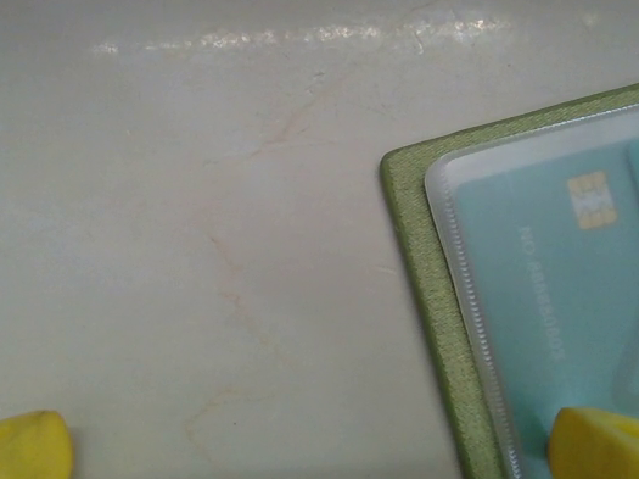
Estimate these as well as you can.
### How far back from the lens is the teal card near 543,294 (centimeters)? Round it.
10 centimeters.

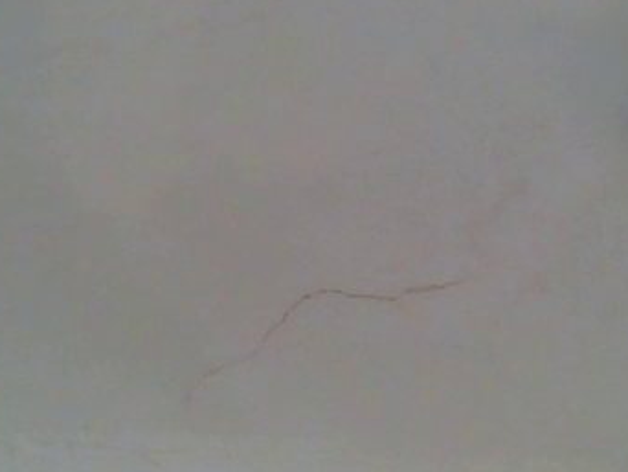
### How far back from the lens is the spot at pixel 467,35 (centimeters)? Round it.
39 centimeters.

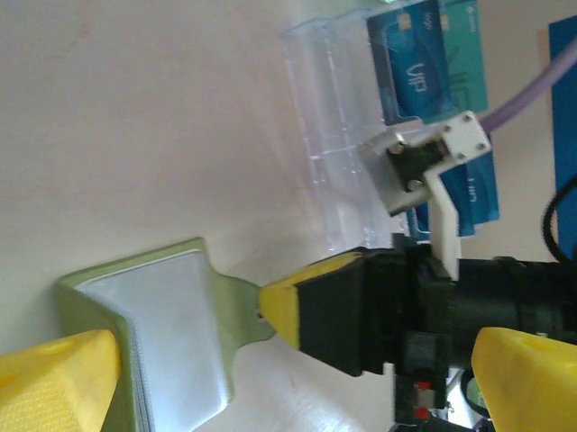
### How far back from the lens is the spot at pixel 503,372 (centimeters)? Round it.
8 centimeters.

